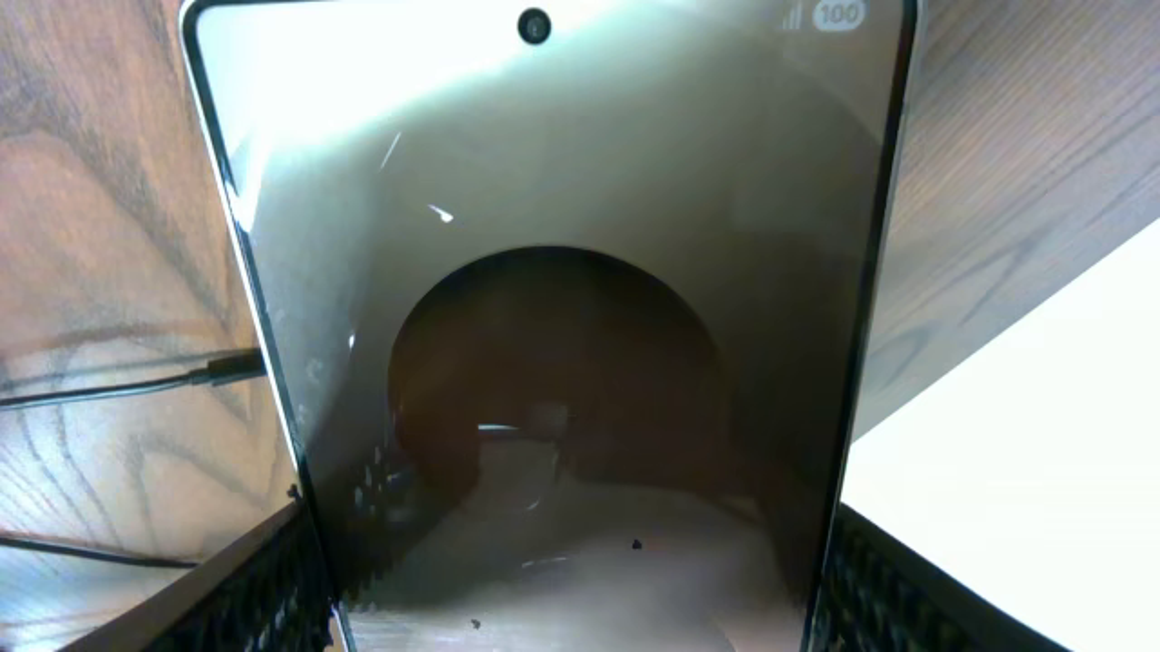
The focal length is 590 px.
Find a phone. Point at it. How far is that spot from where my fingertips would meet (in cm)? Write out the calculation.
Where the fingertips would meet: pixel (578, 535), depth ≈ 9.5 cm
Phone: pixel (553, 189), depth ≈ 6.6 cm
Forward = object depth − fingertip depth = 6.6 − 9.5 = -2.9 cm
Right of the fingertips ≈ -0.2 cm
Down from the fingertips ≈ -4.9 cm
Straight-line distance = √(forward² + right² + down²) = √((-2.9)² + (-0.2)² + (-4.9)²) = 5.7 cm
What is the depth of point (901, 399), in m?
0.541
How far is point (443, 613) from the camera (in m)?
0.085
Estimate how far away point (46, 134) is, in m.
0.163
